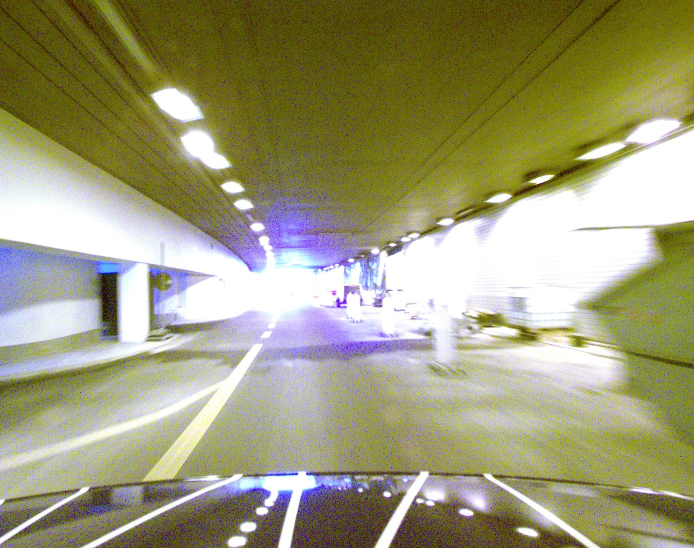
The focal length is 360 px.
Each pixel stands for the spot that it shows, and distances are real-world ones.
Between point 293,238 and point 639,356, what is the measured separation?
57.1 feet

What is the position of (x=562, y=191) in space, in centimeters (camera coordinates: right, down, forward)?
(571, -221, 1078)

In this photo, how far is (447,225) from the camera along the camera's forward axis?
716 inches

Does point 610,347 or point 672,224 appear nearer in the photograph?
point 610,347

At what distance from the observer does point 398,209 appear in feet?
45.0

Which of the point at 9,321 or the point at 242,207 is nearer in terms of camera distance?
the point at 9,321

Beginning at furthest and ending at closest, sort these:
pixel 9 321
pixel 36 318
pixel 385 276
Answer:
1. pixel 385 276
2. pixel 36 318
3. pixel 9 321

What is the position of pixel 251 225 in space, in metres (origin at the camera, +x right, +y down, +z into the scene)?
(-4.20, -2.05, 15.14)

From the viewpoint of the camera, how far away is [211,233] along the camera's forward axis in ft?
55.2

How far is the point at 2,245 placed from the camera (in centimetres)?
498

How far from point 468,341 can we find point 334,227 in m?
8.53

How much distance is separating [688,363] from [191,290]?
706 inches

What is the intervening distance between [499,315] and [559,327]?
12.4ft

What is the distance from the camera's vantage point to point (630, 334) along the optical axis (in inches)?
164

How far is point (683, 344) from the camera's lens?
3648 millimetres

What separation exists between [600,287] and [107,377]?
36.9 ft

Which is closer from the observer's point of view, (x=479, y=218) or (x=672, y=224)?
(x=672, y=224)

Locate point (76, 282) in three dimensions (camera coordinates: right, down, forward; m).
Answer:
(-7.40, 0.22, 8.96)

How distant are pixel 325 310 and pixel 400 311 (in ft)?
18.4

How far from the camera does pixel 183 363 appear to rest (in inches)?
315

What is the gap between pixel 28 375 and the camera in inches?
254

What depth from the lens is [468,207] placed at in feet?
46.2

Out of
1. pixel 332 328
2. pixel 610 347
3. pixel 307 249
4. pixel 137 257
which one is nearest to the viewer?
pixel 610 347
